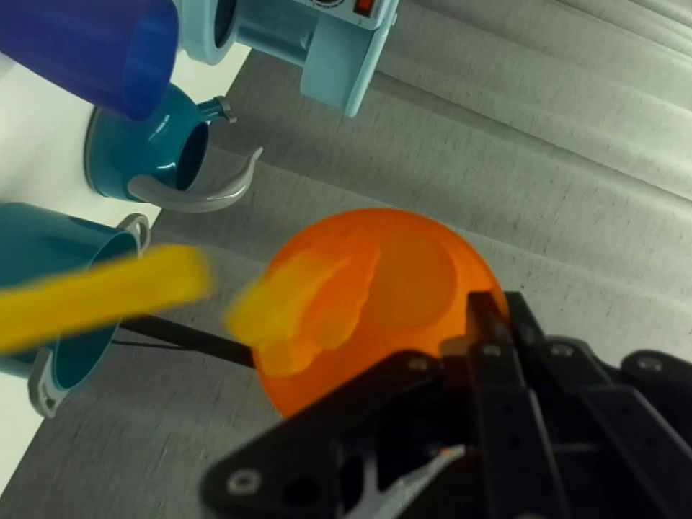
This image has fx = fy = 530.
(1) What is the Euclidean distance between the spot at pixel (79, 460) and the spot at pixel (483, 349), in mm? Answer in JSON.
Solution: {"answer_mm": 832}
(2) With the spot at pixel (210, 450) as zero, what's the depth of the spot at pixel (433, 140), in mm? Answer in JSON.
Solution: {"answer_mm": 442}
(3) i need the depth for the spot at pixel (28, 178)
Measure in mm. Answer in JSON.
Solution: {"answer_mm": 404}
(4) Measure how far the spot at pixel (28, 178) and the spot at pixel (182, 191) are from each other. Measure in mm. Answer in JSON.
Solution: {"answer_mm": 120}
